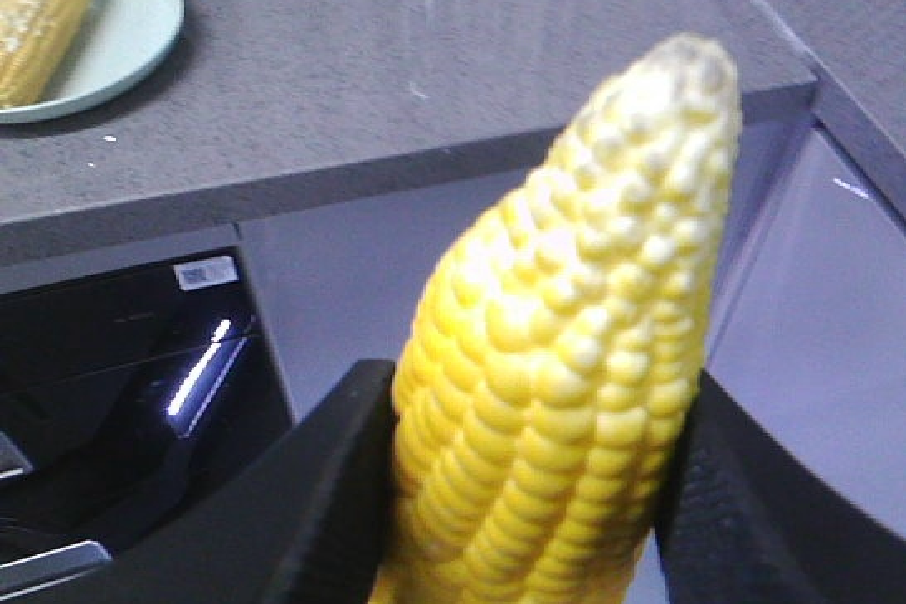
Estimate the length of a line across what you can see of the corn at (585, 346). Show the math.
True span ≈ 3.7 cm
Opposite edges: (416, 319), (701, 365)
Span in the image = √((701 - 416)² + (365 - 319)²) = 289 px
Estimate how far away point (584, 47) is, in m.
0.650
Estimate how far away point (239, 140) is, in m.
0.559
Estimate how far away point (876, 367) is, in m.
0.679
